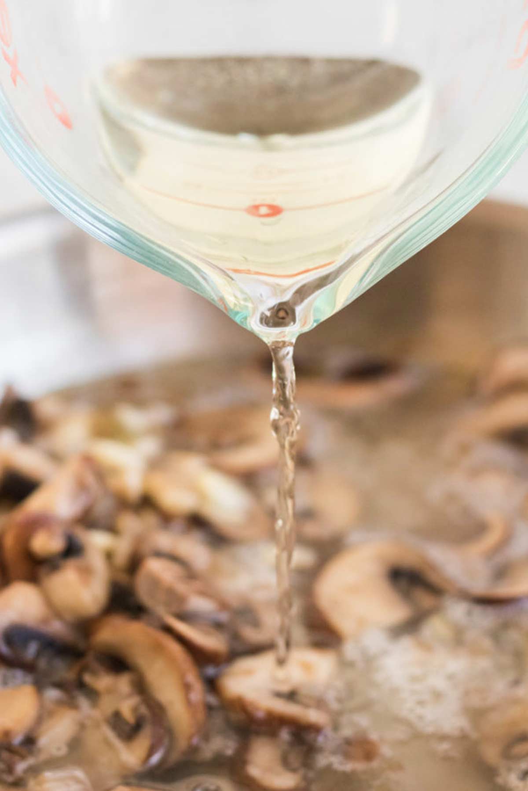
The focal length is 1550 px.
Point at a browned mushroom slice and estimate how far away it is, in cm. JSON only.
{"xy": [159, 676], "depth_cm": 34.5}
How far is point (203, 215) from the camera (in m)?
0.304
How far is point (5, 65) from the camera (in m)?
0.301
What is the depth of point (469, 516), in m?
0.419
